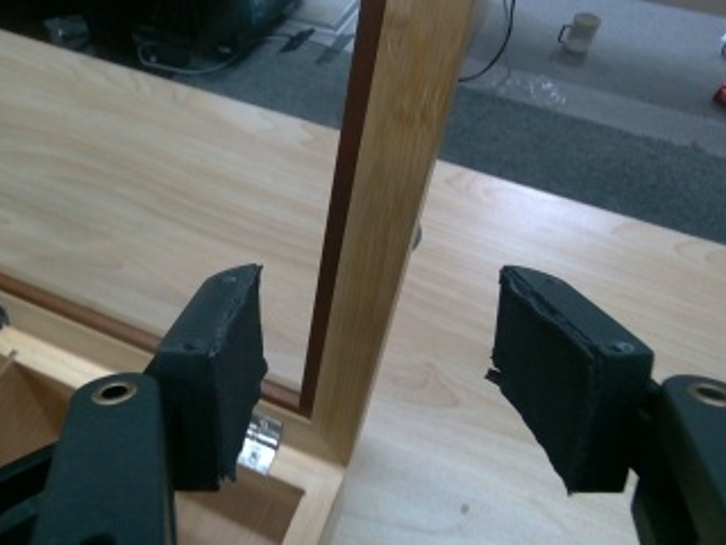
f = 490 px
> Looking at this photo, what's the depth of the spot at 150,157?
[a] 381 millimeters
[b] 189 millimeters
a
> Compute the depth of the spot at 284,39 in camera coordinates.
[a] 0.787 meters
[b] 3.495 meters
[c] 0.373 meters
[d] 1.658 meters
d
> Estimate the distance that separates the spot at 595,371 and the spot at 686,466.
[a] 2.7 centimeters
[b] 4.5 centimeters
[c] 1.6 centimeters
c
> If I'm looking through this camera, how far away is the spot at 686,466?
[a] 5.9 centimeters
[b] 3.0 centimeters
a
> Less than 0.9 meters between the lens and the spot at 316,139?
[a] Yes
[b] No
a
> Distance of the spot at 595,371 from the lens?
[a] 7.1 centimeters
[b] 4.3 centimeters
a
